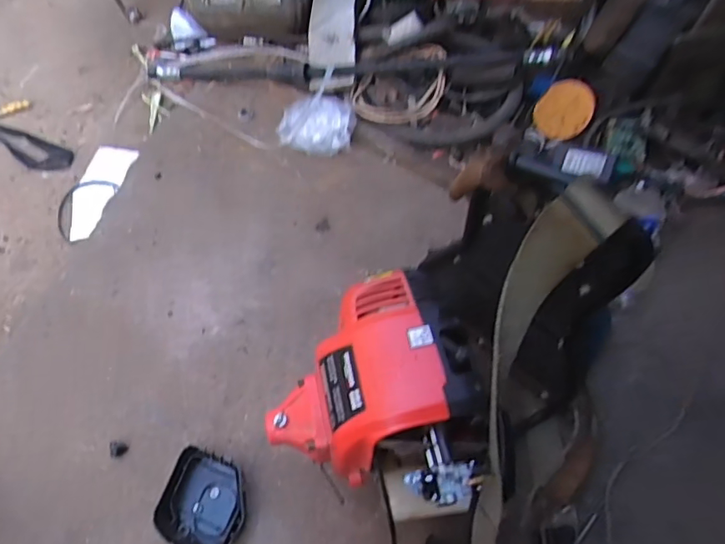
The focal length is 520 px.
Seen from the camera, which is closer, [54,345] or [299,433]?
[299,433]

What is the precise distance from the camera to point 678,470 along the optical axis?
803 mm

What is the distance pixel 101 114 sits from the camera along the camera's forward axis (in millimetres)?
1208

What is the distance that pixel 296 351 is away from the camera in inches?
31.66

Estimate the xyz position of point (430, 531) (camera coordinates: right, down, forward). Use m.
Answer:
(0.084, 0.325, 0.657)

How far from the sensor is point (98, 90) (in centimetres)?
126.1

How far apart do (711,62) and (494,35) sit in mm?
379

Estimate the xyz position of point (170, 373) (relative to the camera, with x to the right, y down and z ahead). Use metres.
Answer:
(-0.296, 0.156, 0.770)

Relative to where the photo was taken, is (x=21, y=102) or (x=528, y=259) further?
(x=21, y=102)

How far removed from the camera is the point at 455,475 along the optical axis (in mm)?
480

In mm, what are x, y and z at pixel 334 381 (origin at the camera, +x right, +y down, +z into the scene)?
(-28, 108, 510)

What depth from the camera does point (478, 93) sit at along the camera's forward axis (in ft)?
3.399

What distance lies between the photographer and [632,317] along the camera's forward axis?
3.488ft

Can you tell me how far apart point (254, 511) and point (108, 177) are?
0.797 m

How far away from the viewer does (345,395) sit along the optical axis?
497 millimetres

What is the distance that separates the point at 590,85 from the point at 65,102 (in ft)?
3.940

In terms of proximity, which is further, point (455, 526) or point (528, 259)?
point (455, 526)

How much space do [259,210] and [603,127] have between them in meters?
0.656

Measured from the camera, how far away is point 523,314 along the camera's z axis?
1.592 ft

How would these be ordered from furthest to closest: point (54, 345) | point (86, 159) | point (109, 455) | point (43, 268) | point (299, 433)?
point (86, 159)
point (43, 268)
point (54, 345)
point (109, 455)
point (299, 433)

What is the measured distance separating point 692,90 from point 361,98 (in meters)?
0.620

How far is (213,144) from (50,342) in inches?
18.47

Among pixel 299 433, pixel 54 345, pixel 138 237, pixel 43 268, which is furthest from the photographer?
pixel 43 268
